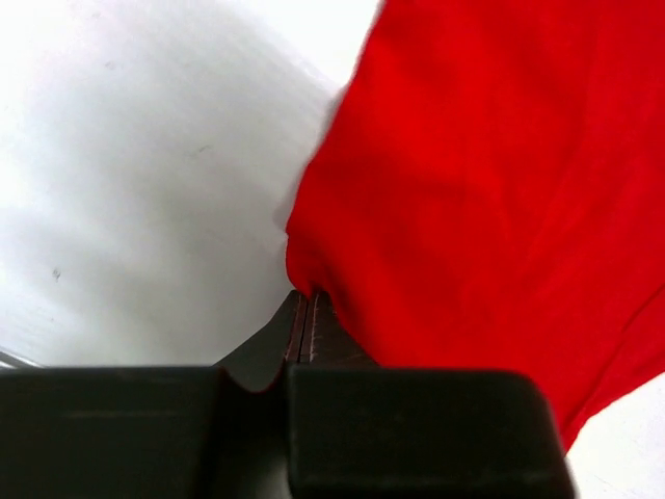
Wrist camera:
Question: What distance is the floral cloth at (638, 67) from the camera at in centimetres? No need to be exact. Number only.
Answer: not in frame

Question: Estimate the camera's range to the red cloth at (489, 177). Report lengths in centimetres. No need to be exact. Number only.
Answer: 13

